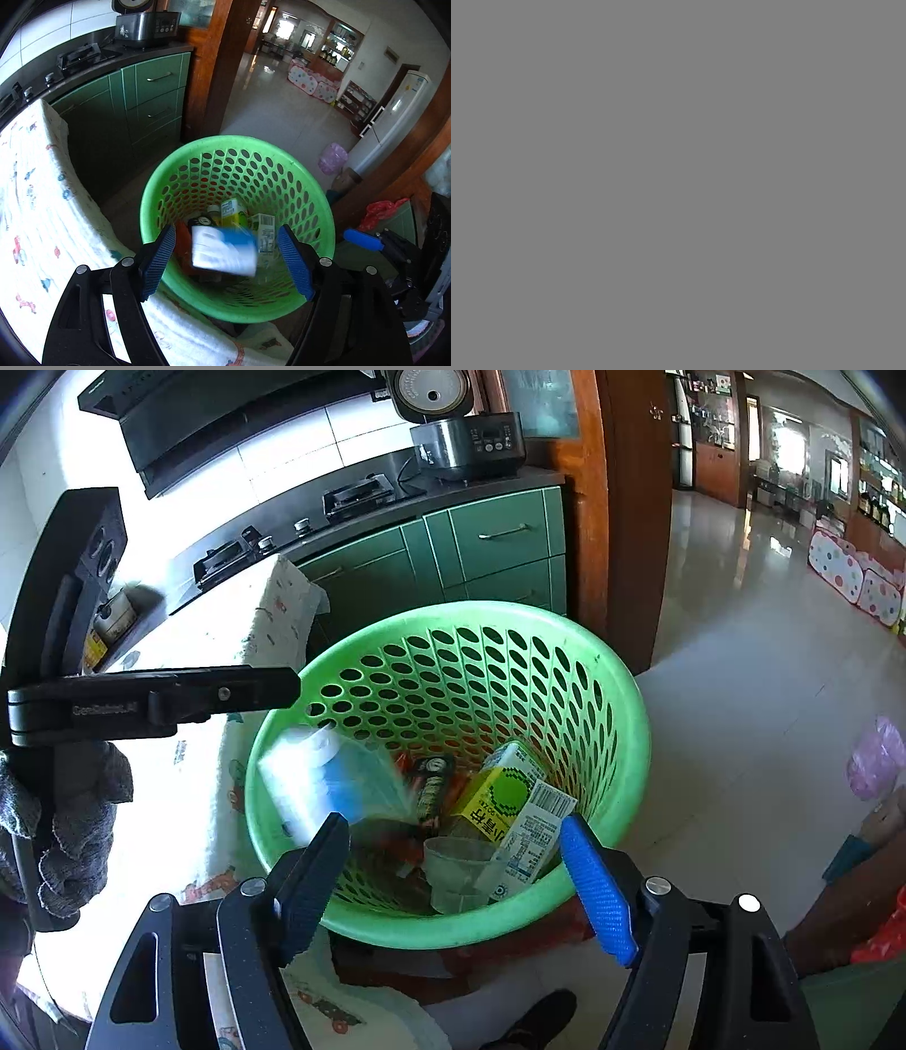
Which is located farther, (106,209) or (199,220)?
(106,209)

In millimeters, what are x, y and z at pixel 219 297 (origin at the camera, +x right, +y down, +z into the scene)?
(-9, 141, 178)

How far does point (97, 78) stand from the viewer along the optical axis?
407mm

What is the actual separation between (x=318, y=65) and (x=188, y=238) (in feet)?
15.457

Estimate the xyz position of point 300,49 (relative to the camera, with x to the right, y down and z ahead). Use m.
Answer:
(2.040, -3.641, 3.465)

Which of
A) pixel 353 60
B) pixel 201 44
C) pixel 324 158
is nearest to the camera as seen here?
pixel 201 44

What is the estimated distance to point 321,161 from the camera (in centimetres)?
153.6

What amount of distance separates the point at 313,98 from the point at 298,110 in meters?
1.047

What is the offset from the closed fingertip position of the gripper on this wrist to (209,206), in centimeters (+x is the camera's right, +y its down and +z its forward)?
(-4.2, 2.1, 27.0)

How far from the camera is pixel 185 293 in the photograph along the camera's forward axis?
0.136 metres

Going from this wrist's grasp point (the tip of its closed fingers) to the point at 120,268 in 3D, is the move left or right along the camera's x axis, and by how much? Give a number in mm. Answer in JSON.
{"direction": "left", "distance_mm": 50}

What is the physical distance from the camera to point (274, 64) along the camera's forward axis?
3.718m

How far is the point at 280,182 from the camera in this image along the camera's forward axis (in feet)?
1.029

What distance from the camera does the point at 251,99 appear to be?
6.623 ft

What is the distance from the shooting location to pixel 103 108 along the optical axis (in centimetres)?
51.3

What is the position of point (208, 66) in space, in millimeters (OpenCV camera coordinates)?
(-98, -596, 753)

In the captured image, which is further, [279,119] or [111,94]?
[279,119]

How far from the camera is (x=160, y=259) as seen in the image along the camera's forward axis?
85 mm

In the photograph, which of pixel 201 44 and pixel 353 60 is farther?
pixel 353 60

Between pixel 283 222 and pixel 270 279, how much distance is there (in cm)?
11.8

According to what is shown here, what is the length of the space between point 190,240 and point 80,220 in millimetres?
178

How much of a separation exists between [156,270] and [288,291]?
181 millimetres

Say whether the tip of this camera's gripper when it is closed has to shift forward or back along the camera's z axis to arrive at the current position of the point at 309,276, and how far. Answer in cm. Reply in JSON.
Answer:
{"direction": "back", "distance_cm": 6.5}

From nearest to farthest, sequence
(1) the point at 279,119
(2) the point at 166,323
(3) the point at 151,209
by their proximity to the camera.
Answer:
(2) the point at 166,323
(3) the point at 151,209
(1) the point at 279,119

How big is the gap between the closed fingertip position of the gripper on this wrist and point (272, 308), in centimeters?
11.7

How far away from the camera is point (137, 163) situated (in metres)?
0.934

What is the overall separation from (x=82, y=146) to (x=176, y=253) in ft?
2.053
